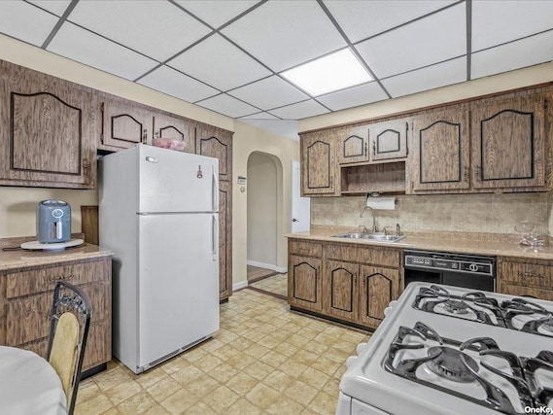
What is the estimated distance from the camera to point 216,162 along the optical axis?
2591 mm

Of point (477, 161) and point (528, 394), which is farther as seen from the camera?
point (477, 161)

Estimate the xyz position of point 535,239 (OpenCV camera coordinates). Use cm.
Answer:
(215, 27, 238)

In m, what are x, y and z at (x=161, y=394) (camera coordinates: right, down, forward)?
(-0.77, 1.24, 1.83)

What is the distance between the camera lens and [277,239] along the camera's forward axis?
5.14m

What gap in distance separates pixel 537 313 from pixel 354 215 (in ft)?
8.20

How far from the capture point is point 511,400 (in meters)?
0.57

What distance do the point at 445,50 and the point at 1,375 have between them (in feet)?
9.86

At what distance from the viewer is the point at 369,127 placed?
3.16m

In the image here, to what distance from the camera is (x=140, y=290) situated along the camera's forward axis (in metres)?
2.01

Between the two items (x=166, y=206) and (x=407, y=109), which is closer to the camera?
(x=166, y=206)

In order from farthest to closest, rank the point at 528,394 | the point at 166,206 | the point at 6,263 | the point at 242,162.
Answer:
the point at 242,162 → the point at 166,206 → the point at 6,263 → the point at 528,394

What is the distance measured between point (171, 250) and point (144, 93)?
164 cm

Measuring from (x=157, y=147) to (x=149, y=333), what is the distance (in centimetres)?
147

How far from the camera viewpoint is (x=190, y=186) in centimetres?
235

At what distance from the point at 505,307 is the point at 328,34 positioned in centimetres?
183

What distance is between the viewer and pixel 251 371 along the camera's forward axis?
6.89 ft

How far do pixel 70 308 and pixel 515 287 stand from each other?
9.19 feet

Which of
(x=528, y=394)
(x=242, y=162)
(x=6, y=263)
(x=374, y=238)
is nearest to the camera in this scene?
(x=528, y=394)

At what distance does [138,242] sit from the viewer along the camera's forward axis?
6.58 feet

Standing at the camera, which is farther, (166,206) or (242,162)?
(242,162)

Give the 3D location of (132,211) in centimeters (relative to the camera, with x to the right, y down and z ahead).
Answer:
(-107, 3, 204)

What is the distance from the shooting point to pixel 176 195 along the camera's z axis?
2.25 meters
